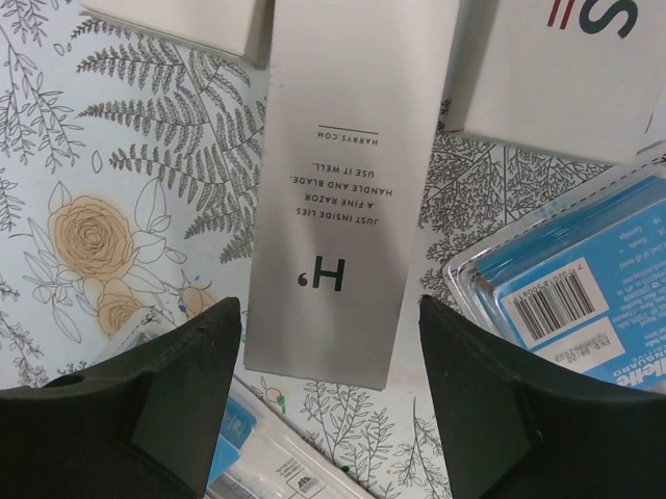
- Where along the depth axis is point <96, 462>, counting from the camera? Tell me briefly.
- The camera is 6.1 cm from point <96, 462>.
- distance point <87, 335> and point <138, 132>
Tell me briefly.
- I get 10.4 cm.
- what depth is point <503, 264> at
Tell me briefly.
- It's about 16.5 cm away.
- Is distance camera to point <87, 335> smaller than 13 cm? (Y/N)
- N
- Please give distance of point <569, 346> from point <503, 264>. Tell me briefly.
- About 4.1 cm.
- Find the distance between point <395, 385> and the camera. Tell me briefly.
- About 19.5 cm from the camera.
